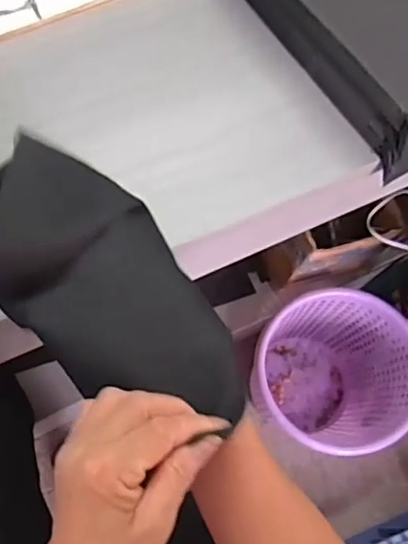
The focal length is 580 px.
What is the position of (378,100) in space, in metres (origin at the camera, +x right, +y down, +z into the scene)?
(0.152, -0.153, 0.596)

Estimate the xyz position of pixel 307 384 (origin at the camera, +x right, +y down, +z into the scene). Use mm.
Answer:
(205, 242, 1252)

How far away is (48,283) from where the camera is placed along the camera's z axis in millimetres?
356

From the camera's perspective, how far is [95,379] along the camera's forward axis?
0.35m

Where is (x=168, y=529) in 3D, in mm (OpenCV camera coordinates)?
(-21, 143, 308)

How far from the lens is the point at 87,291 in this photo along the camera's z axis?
364mm

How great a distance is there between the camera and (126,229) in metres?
0.38

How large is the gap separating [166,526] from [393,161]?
43.7 centimetres

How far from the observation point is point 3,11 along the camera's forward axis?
60.3 cm

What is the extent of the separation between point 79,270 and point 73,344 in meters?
0.05

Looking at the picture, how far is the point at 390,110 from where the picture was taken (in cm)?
59.2

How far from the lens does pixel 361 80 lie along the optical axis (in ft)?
1.98

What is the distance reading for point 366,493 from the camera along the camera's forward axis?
1.20 meters

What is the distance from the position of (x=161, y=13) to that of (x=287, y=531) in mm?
514

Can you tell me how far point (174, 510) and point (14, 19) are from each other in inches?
20.52

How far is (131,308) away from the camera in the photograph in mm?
365

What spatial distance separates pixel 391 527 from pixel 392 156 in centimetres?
81.1
